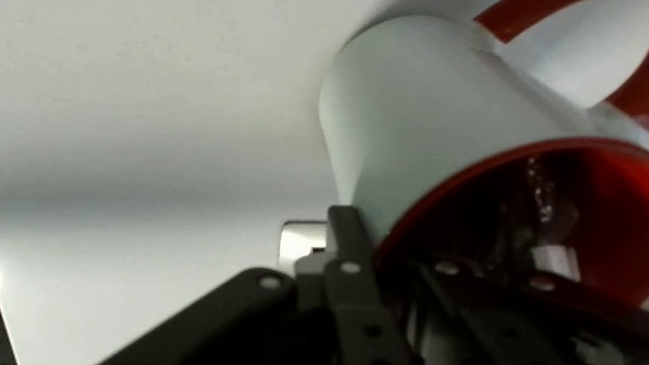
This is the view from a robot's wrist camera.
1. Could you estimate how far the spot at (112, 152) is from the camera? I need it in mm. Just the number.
251
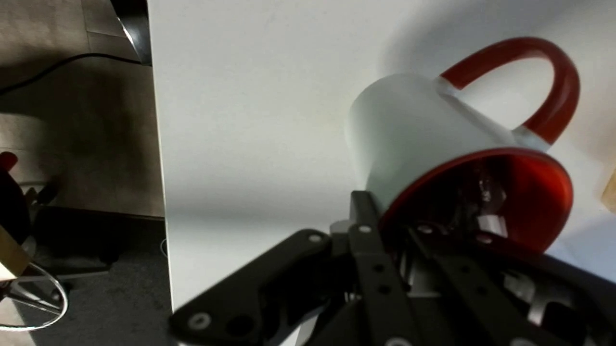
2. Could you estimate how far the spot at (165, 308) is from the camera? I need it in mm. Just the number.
1914
